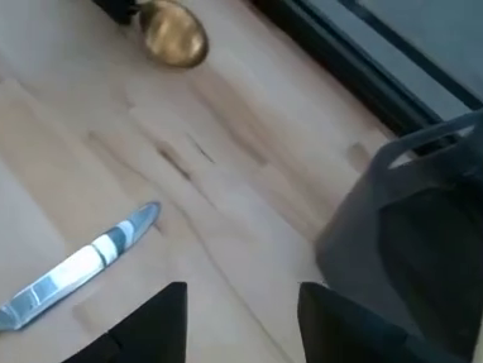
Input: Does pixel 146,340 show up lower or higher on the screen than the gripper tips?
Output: Lower.
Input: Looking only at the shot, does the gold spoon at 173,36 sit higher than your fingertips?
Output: Yes.
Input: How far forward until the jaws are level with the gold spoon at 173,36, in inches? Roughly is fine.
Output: 9 in.
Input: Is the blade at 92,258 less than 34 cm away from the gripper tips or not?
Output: Yes.
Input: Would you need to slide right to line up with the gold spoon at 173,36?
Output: No.
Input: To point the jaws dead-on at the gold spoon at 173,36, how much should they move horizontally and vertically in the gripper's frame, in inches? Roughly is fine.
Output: Left: 1 in and up: 3 in.
